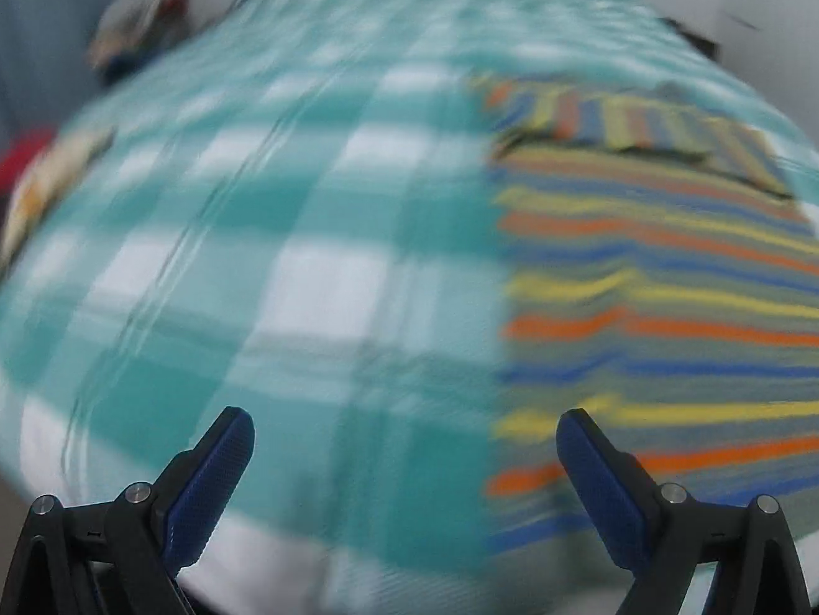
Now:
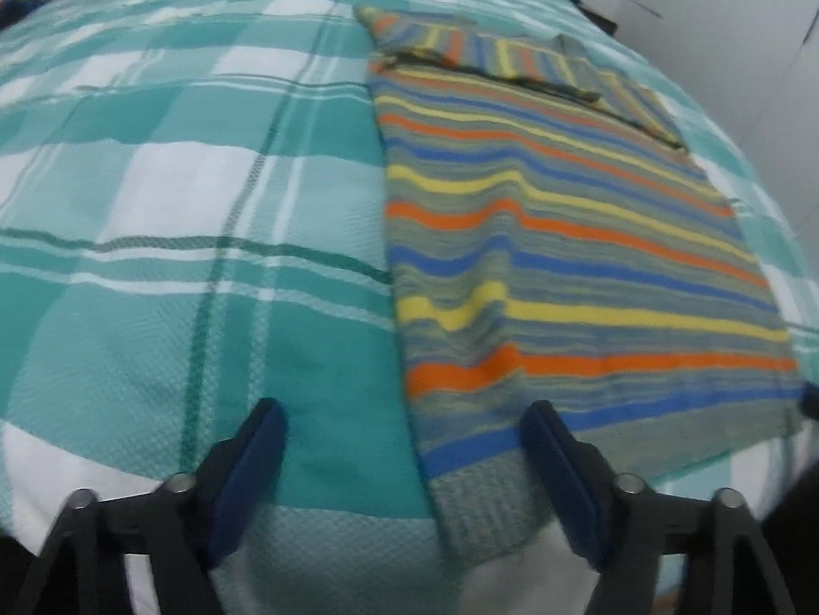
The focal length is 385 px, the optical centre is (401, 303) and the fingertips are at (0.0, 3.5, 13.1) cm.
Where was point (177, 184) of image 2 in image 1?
[320, 288]
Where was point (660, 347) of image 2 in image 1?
[747, 439]
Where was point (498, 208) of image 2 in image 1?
[612, 312]
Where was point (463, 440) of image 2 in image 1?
[536, 522]
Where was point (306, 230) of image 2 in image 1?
[438, 339]
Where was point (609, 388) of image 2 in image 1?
[694, 482]
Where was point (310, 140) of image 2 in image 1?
[436, 238]
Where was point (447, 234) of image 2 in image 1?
[564, 343]
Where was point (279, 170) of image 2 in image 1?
[410, 272]
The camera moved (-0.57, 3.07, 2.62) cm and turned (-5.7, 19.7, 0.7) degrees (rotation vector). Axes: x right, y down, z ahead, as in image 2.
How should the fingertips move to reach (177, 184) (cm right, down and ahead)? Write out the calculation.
Same point in image 1: (320, 288)
Lens distortion: too large to triangulate
Depth: about 15.8 cm
Right of the camera: about -10.9 cm
Down from the camera: about -5.8 cm
From the fingertips = (right, down, depth) - fingertips = (-10.9, -5.8, 15.8) - (0.0, 3.5, 13.1) = (-10.9, -9.3, 2.7) cm
Would the fingertips close on that exact spot? no
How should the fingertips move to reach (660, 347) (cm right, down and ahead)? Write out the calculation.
Same point in image 1: (747, 439)
Lens distortion: too large to triangulate
Depth: about 16.1 cm
Right of the camera: about 13.0 cm
Down from the camera: about 2.2 cm
From the fingertips = (right, down, depth) - fingertips = (13.0, 2.2, 16.1) - (0.0, 3.5, 13.1) = (13.0, -1.3, 3.0) cm
Would the fingertips close on that exact spot? no
